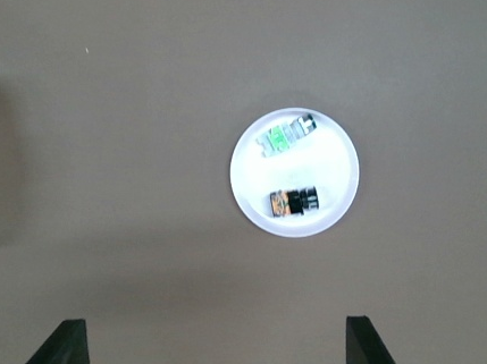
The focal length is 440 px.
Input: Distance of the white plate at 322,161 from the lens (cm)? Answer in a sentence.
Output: The depth of the white plate at 322,161 is 64.2 centimeters.
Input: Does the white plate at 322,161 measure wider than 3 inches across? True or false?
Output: True.
